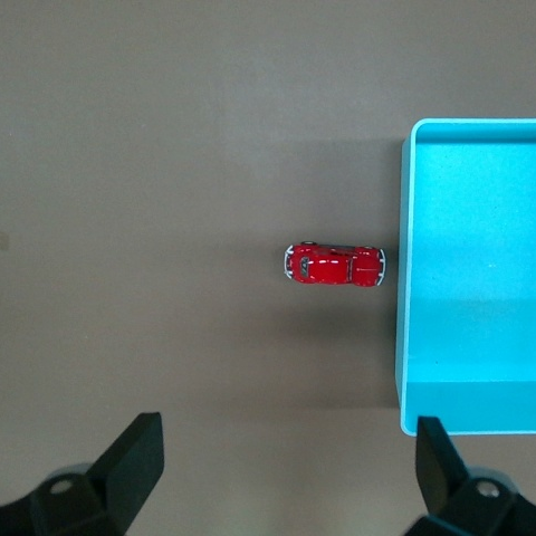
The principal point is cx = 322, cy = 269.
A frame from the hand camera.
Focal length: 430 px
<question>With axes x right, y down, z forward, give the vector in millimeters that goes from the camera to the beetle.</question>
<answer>(15, -6, 473)</answer>
